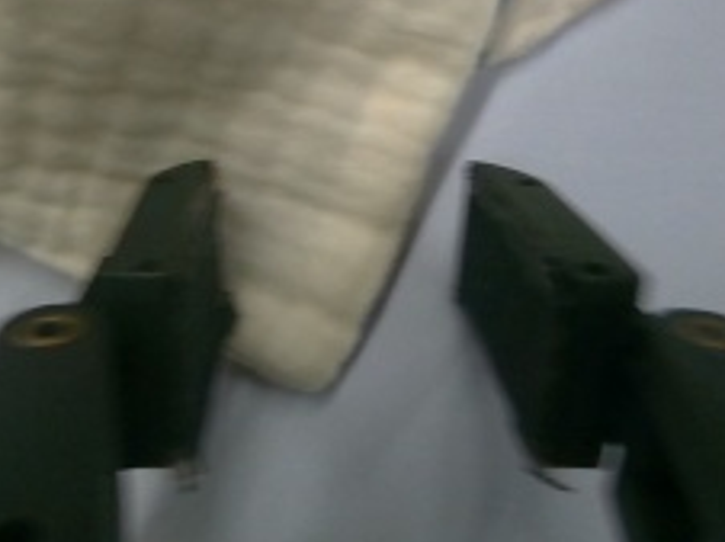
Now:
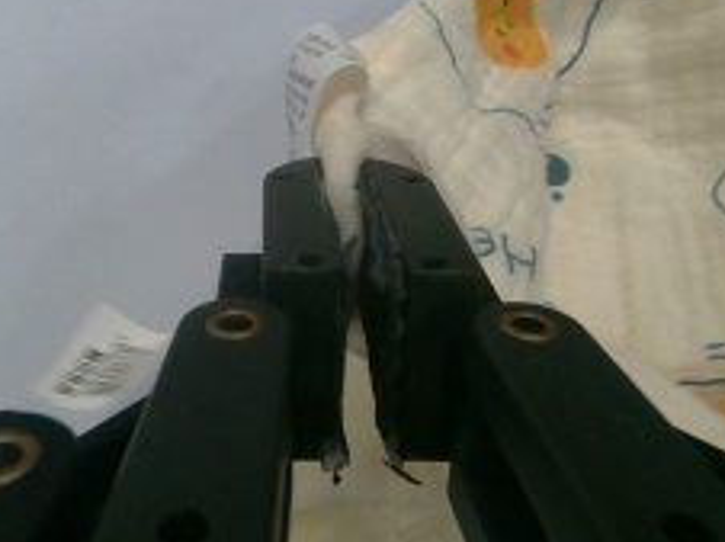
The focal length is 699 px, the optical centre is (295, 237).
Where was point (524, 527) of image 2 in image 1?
on the gripper
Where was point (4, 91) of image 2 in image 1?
out of view
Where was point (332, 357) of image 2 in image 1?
on the gripper
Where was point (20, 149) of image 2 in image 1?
out of view
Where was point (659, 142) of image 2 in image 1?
out of view
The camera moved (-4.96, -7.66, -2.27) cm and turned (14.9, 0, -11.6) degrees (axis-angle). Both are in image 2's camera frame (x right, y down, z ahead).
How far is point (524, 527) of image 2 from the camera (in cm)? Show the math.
In image 1: it moves with the camera, so can't triangulate
Estimated depth ~ 7.3 cm
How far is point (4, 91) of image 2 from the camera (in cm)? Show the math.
In image 1: out of view, so can't triangulate
Estimated depth ~ 20.4 cm
